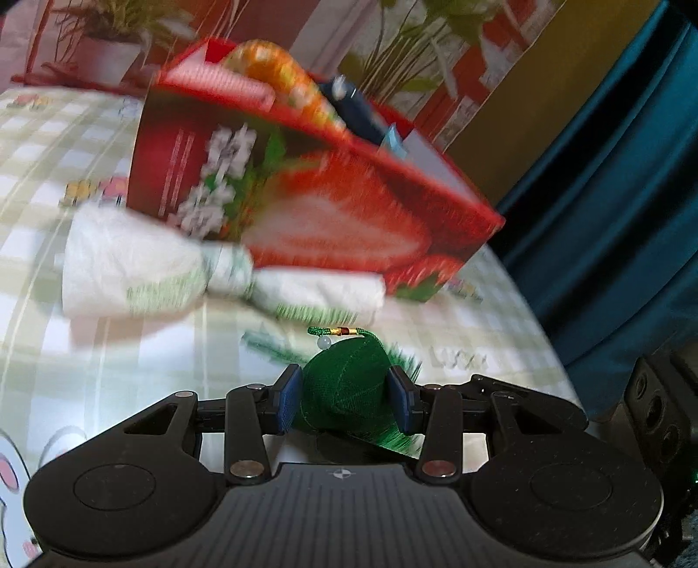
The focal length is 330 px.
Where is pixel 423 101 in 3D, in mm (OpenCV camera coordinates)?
(154, -368, 538)

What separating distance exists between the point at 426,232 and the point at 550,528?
0.242m

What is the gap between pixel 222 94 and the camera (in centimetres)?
14.4

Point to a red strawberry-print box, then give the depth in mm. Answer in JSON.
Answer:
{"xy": [349, 210], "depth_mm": 226}

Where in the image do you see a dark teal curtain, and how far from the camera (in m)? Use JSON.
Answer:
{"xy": [611, 197], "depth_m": 0.441}

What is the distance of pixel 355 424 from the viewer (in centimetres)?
13.3

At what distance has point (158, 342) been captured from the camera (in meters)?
0.175

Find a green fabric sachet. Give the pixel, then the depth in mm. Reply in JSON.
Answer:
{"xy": [345, 393], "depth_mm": 132}

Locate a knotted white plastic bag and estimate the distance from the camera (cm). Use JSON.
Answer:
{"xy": [175, 267], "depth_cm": 17.8}

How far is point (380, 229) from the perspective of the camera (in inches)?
9.70

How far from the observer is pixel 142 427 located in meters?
0.072

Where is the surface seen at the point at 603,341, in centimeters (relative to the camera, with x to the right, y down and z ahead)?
(46.4, 8.5, 44.1)

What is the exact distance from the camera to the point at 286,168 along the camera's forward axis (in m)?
0.190

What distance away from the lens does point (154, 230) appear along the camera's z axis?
177mm

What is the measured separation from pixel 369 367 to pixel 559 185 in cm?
79.0

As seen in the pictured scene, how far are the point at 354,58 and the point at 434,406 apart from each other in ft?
1.890

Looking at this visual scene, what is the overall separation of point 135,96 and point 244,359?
0.542 meters

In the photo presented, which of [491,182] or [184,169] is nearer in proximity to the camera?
[184,169]

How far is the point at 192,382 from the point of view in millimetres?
172

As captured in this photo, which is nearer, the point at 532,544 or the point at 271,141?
the point at 532,544

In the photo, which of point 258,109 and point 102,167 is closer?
point 258,109
